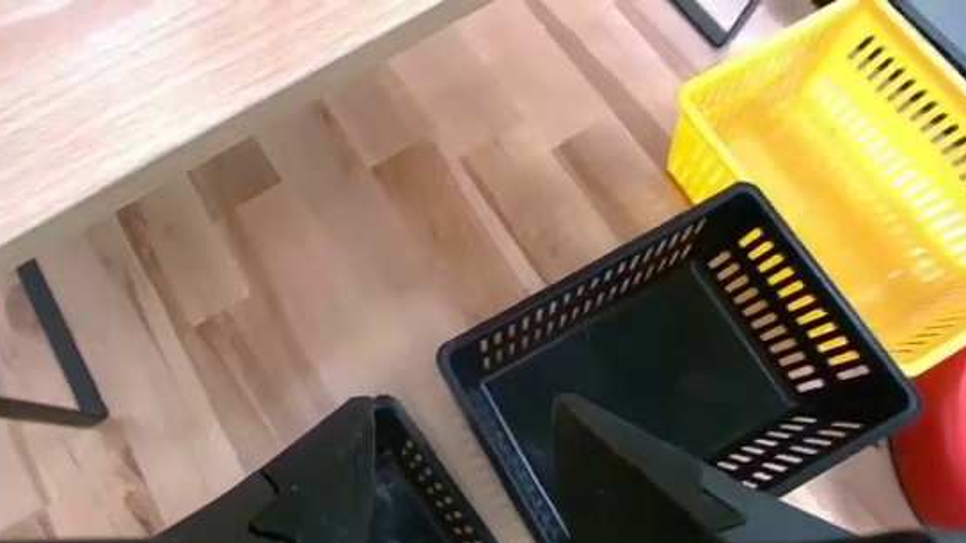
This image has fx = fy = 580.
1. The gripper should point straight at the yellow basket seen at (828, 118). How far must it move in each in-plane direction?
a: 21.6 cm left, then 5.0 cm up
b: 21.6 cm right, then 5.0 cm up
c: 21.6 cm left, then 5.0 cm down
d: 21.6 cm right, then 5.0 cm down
b: 21.6 cm right, then 5.0 cm up
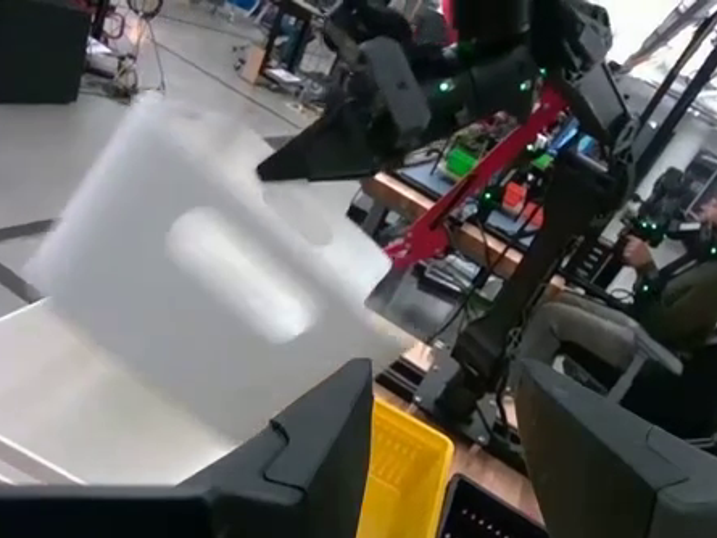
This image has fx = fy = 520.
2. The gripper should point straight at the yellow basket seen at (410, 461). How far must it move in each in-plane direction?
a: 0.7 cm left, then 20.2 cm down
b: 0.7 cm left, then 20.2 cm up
a: 0.7 cm left, then 20.2 cm down
